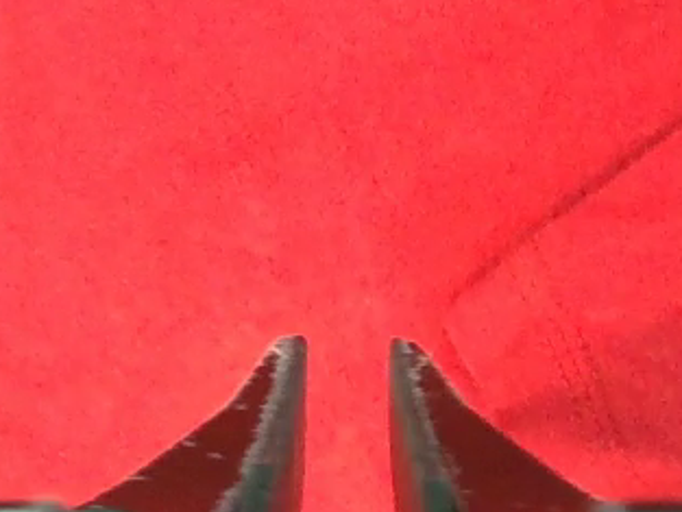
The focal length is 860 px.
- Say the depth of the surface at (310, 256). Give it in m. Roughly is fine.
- Around 0.21m.
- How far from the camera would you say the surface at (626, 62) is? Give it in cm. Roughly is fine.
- 19cm, roughly.
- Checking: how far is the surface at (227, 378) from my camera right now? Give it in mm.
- About 215mm from the camera.
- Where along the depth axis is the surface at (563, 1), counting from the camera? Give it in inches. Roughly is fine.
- Somewhere near 7in.
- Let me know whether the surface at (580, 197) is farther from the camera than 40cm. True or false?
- false
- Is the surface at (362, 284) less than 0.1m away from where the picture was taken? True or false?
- false
